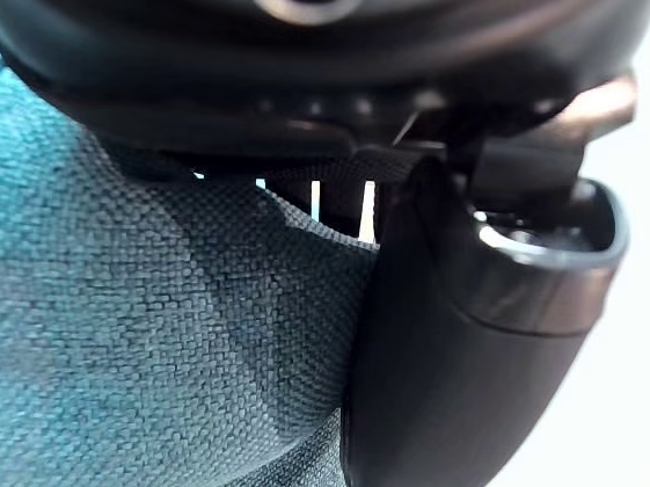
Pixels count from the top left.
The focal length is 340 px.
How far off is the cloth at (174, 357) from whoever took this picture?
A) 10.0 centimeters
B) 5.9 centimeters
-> B
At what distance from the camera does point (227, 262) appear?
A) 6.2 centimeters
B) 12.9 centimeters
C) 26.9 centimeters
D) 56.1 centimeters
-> A
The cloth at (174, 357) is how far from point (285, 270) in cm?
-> 2.4 centimeters
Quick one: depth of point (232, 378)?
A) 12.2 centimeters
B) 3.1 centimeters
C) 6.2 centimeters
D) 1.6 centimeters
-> C
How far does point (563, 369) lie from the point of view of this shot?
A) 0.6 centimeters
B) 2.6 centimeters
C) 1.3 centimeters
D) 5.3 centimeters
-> D
